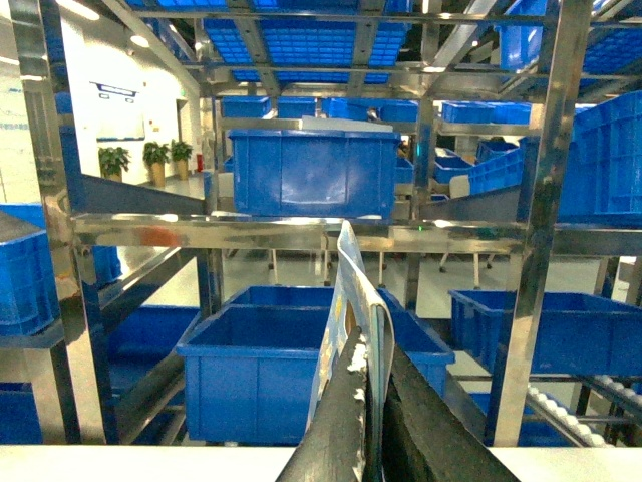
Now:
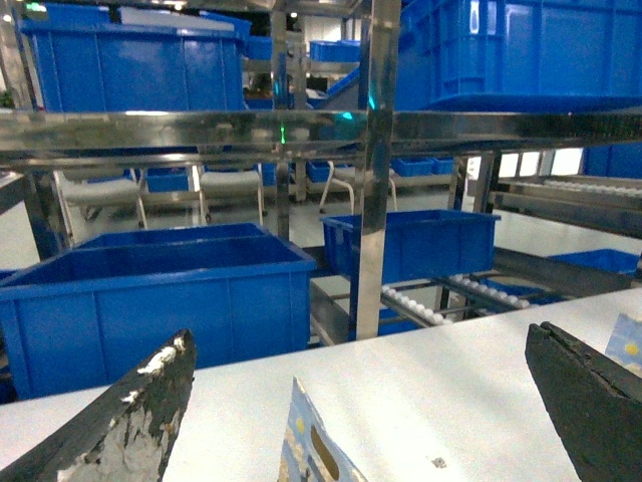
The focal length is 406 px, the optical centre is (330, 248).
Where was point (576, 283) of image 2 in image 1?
out of view
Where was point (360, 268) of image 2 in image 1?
[505, 373]
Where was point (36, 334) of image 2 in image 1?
[208, 387]
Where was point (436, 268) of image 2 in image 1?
[579, 364]
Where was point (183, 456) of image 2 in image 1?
out of view
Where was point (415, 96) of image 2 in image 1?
[575, 203]
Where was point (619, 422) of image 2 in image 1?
on the gripper
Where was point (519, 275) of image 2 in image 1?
out of view
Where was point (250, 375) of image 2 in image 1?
hidden
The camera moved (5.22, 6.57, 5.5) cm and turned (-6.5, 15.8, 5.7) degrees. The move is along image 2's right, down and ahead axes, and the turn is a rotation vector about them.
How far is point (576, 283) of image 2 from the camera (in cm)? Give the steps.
Match in image 1: out of view, so can't triangulate
Depth by eye ~ 104.3 cm
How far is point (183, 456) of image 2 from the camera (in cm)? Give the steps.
Match in image 1: out of view, so can't triangulate
Depth by eye ~ 44.1 cm
